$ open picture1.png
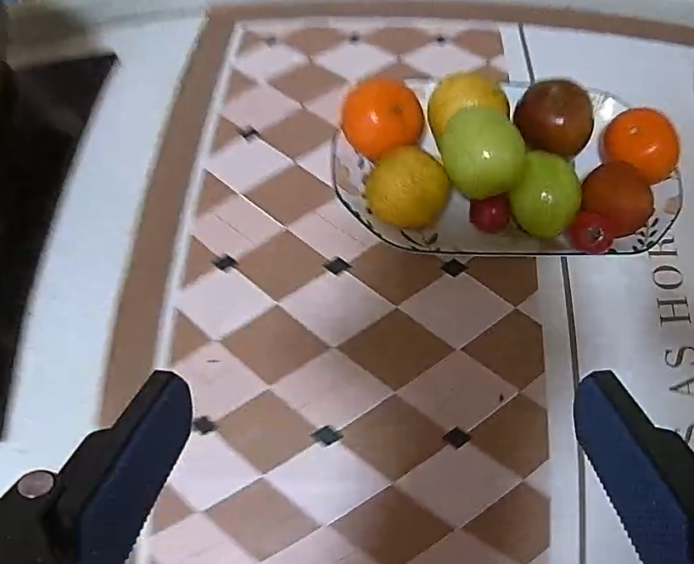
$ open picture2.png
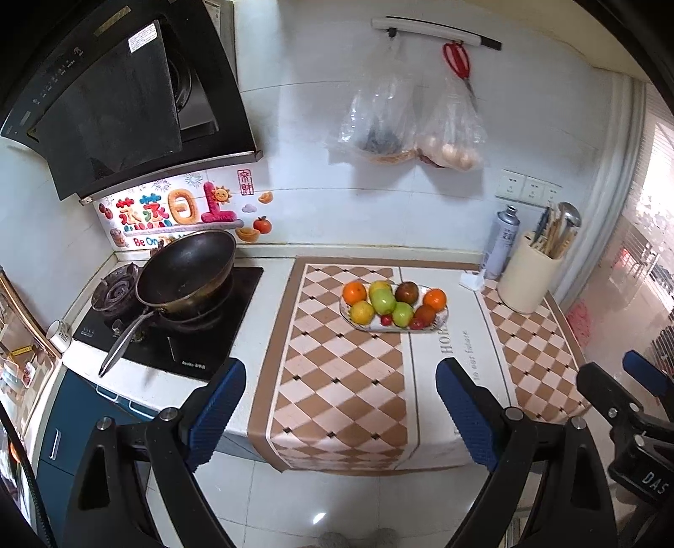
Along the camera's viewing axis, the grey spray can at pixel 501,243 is 65.2 cm out.
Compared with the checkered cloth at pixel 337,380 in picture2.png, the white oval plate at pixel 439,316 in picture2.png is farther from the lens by 10.0 cm.
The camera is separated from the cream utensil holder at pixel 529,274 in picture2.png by 55.6 cm.
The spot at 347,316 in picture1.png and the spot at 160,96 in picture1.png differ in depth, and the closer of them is the spot at 347,316 in picture1.png.
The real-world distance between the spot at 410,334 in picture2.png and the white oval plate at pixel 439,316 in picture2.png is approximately 9.5 cm.
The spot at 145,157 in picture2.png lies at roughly 39.2 cm from the camera.
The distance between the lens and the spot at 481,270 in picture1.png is 36.4 cm.
